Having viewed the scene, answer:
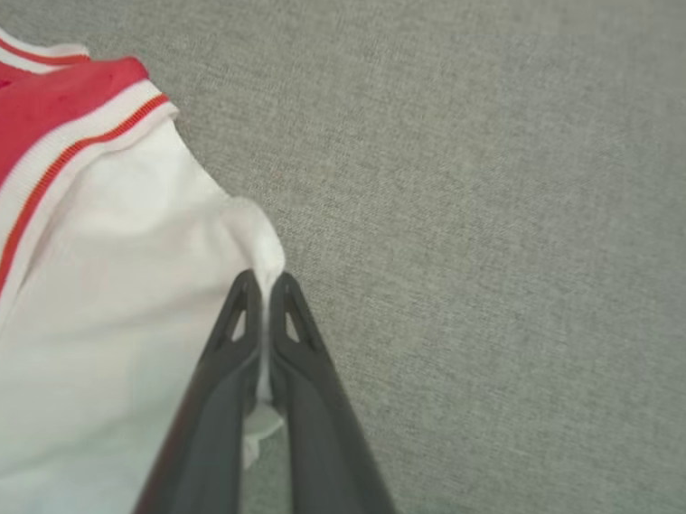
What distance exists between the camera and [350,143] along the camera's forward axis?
175 millimetres

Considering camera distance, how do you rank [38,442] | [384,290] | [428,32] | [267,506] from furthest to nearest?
[428,32]
[384,290]
[267,506]
[38,442]

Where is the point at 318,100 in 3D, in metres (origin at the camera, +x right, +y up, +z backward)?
(-0.010, 0.062, -0.176)

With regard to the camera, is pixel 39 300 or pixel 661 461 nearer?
pixel 39 300

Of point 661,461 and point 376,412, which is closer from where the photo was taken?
point 376,412

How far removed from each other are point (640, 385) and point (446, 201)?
0.098m

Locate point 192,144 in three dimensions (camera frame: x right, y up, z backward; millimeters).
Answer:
(-55, 42, -157)

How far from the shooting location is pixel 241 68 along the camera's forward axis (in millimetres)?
170

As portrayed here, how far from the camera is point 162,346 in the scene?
118mm

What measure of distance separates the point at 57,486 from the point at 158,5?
17.8 centimetres

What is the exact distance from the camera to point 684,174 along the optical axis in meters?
0.217

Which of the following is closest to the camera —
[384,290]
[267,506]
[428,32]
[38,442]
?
[38,442]

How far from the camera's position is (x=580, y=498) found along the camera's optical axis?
0.173 m

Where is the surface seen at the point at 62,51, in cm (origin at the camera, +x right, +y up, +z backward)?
(-10.4, 7.8, -14.6)

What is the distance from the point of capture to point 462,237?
7.03 inches

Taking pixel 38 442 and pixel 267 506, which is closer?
pixel 38 442

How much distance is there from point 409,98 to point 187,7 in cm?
9.9

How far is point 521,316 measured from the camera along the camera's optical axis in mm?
179

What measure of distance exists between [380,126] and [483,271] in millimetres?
67

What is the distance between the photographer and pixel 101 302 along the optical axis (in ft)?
0.393

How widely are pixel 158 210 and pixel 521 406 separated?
14.2 centimetres

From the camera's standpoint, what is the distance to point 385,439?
6.15 inches

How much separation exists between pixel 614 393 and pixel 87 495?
18.2cm
